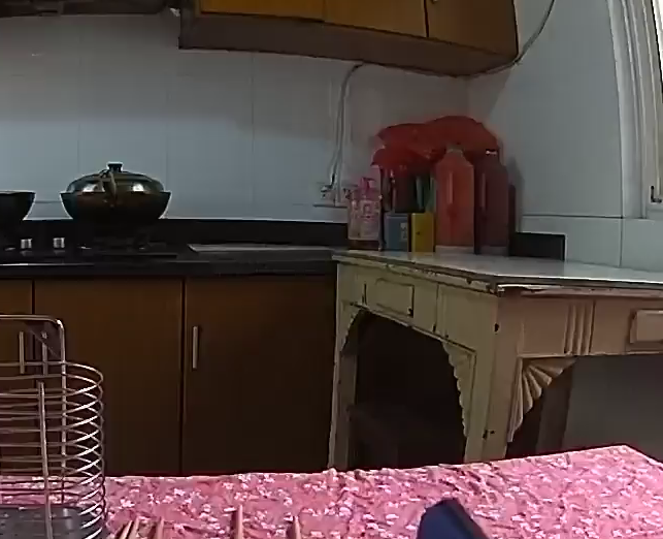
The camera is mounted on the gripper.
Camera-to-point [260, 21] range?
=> 1.77 metres
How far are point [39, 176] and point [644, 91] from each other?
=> 1.88 metres
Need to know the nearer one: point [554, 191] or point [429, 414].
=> point [429, 414]
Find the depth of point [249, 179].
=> 2.13 metres
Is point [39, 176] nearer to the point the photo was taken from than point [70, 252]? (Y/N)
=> N
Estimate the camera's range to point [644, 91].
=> 1.62 metres
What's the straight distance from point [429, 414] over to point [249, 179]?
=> 1.08 metres
